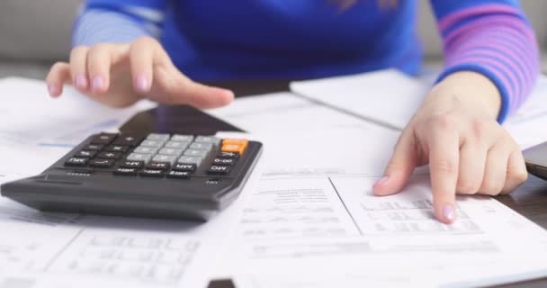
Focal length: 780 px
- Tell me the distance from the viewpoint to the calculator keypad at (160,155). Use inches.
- 21.1 inches.
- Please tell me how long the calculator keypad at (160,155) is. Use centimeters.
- 12.5 centimeters.
